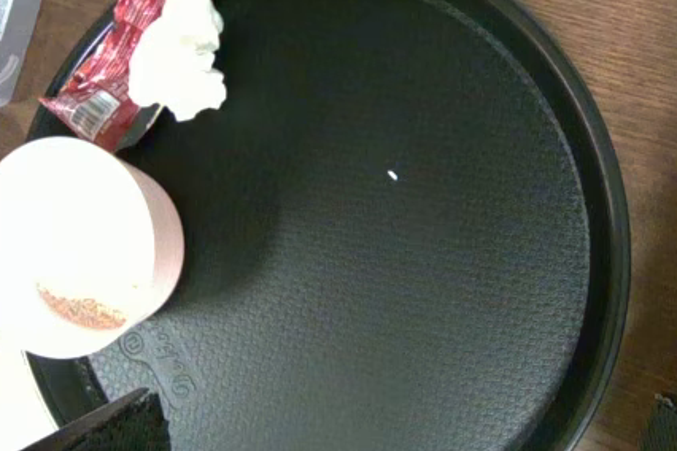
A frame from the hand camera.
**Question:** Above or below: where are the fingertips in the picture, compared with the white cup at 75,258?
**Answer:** below

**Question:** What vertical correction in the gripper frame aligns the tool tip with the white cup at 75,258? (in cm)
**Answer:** down by 7.5 cm

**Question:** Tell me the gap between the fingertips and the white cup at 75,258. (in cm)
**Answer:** about 29.9 cm

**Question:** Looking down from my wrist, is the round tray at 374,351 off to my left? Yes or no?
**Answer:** yes

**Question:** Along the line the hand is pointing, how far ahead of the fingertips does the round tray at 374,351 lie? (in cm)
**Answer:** about 16.6 cm

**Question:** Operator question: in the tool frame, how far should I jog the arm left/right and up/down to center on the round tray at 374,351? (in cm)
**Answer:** left by 1.8 cm and down by 11.3 cm

